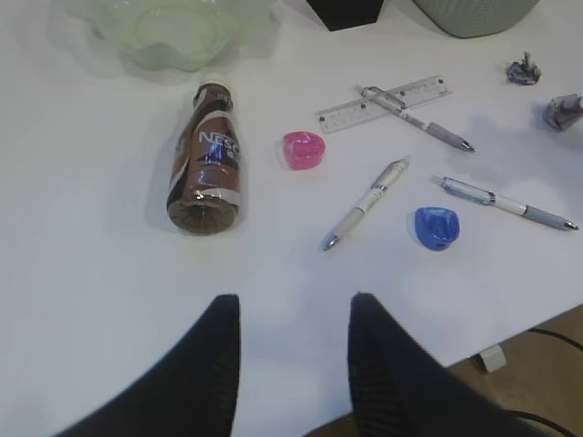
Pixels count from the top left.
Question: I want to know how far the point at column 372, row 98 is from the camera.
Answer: roughly 0.524 m

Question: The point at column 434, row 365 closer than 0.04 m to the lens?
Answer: no

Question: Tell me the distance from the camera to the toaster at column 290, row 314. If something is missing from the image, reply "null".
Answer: null

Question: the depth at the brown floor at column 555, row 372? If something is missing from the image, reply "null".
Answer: roughly 1.152 m

